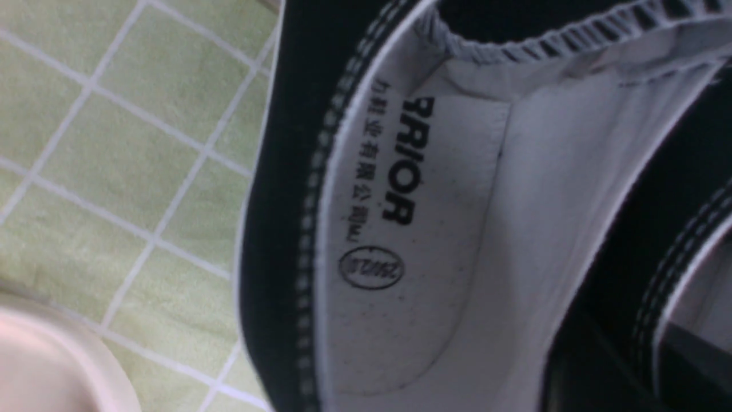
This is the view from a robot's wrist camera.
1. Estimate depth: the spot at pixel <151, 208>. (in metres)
0.201
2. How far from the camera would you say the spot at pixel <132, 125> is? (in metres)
0.199
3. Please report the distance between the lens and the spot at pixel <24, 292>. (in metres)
0.190
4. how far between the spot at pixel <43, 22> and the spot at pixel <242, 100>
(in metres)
0.075
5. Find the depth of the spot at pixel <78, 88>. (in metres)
0.194
